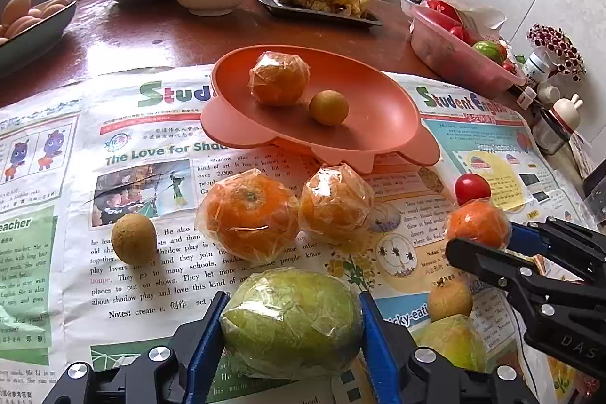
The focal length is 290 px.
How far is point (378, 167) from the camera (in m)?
0.19
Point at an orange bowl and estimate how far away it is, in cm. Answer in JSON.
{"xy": [384, 121], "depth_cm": 21.4}
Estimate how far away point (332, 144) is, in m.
0.19
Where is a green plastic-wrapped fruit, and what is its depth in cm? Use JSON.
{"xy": [290, 323], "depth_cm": 9.1}
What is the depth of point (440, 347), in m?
0.10
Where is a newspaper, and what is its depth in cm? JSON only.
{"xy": [46, 172], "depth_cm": 13.6}
